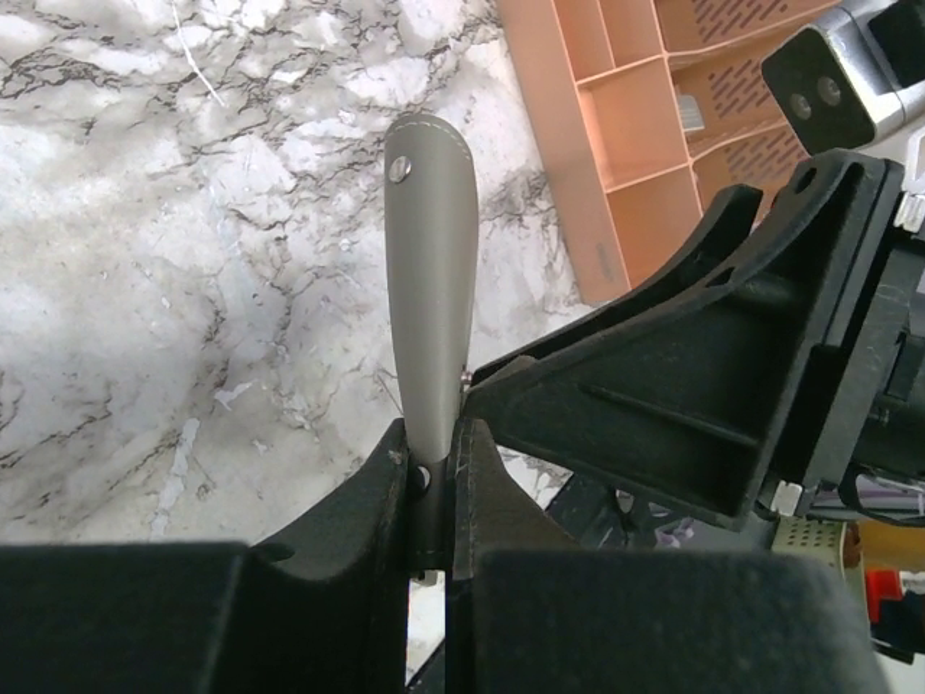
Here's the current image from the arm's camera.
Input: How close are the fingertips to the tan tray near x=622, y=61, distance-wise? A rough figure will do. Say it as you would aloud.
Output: Four hundred twenty millimetres.
